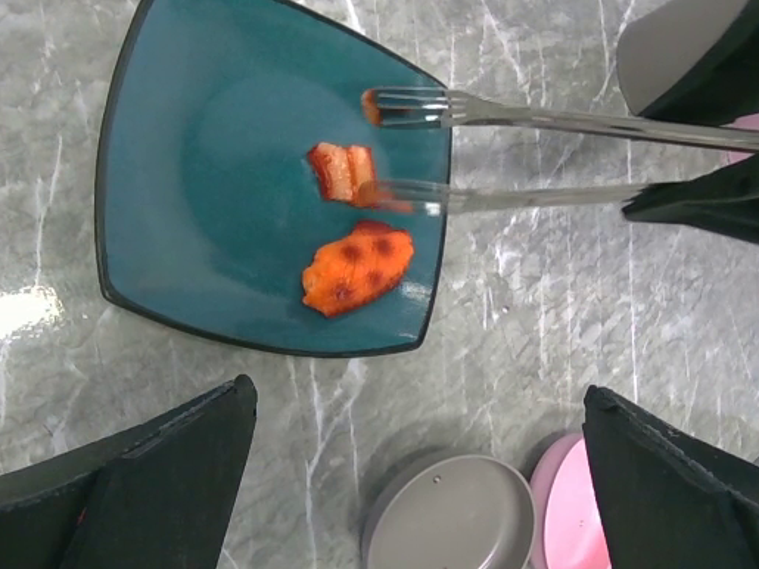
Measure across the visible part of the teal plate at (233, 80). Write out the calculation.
Real span ≈ 18.5 cm
Edge pixels: (242, 343), (308, 11)
Span in pixels = √((308 − 242)² + (343 − 11)²) = 338 px
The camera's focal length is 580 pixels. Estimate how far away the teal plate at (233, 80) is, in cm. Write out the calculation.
Depth = focal length × real span ÷ span in pixels = 580 × 18.5 ÷ 338 = 31.7 cm
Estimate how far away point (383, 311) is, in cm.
33.1
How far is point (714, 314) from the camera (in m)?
0.554
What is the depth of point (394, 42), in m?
0.367
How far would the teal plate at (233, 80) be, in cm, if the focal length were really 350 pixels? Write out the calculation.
Depth = focal length × real span ÷ span in pixels = 350 × 18.5 ÷ 338 = 19.2 cm
